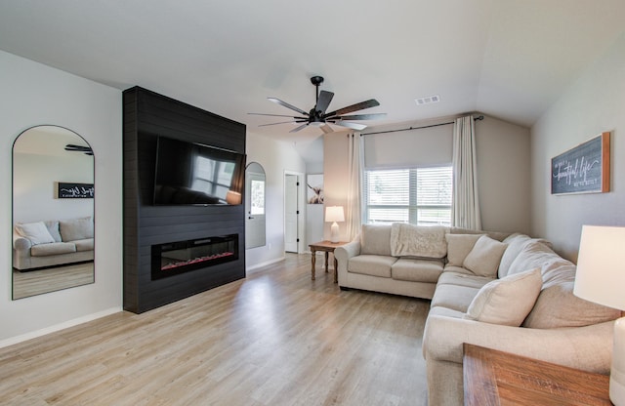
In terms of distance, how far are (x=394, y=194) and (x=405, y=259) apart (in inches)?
54.9

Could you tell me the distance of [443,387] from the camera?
1.71 m

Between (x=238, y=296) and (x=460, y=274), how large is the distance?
2.93 m

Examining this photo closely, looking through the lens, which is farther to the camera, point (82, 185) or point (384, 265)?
point (384, 265)

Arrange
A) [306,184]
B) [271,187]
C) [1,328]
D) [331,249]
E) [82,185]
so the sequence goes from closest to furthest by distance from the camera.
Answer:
[1,328]
[82,185]
[331,249]
[271,187]
[306,184]

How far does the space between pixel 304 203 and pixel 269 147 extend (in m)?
1.93

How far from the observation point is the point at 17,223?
2.78 m

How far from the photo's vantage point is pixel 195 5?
2.04m

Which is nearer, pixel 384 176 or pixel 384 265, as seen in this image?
pixel 384 265

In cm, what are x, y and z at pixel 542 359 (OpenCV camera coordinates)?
(113, 77, 142)

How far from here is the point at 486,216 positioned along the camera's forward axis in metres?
4.46

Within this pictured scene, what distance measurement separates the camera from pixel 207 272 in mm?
4398

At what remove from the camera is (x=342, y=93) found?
3648 mm

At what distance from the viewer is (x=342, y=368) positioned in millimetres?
2334

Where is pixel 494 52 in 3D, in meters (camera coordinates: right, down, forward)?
(1.60, -1.32, 2.54)

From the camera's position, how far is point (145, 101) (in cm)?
353

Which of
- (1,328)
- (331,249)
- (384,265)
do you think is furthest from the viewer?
(331,249)

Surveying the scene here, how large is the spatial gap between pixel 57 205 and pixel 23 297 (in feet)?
3.05

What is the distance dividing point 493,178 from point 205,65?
425 cm

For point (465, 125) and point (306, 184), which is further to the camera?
point (306, 184)

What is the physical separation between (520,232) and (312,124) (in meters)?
3.44

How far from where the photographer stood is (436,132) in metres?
4.83

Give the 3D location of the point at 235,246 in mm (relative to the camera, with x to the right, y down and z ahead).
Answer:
(-1316, 746, 4973)
